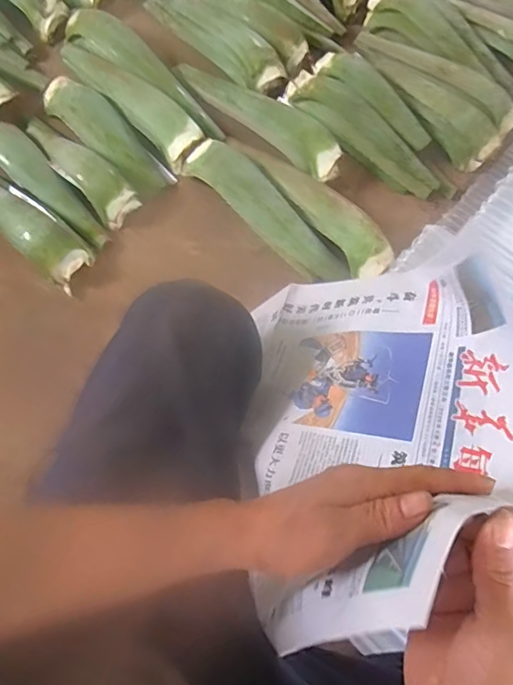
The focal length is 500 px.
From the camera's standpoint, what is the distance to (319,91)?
108.5cm

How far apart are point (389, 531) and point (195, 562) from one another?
11.7 centimetres

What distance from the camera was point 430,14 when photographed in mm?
1191

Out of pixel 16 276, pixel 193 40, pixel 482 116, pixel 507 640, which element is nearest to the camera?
pixel 507 640

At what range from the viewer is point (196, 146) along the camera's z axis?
1040 mm

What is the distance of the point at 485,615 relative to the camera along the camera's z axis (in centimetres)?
25.4

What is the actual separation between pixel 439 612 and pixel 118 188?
36.37 inches

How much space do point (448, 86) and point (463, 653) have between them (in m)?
1.169

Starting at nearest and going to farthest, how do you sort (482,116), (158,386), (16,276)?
(158,386)
(16,276)
(482,116)

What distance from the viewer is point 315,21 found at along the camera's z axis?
4.000ft

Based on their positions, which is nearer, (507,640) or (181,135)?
(507,640)

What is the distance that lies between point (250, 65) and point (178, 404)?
93.3 cm

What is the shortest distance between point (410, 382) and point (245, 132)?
2.761ft

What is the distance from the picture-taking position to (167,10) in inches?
48.29

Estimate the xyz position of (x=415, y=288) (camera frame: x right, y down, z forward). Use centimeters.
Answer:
(15.6, -5.3, 49.3)

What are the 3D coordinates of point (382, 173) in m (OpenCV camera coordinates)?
(0.278, -0.373, 1.107)

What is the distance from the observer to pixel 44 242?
930 millimetres

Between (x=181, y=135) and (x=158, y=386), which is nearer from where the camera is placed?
(x=158, y=386)

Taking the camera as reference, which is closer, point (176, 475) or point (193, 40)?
point (176, 475)

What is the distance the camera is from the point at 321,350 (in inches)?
19.86

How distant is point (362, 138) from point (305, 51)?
251 mm

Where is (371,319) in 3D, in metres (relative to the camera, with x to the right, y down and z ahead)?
(0.115, -0.022, 0.499)

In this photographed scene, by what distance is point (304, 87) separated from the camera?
42.45 inches
